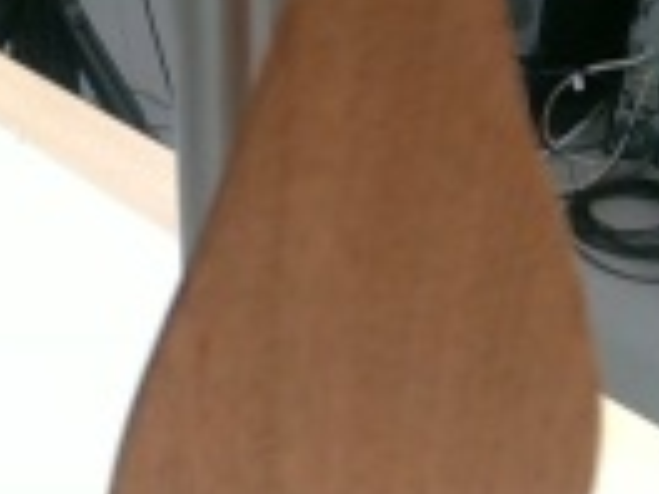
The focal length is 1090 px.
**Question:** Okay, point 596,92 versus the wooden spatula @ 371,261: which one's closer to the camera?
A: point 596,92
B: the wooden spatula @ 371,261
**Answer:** B

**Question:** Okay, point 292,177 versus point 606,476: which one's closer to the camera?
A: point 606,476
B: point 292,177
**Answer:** B

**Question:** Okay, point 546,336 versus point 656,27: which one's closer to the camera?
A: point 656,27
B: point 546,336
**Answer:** B

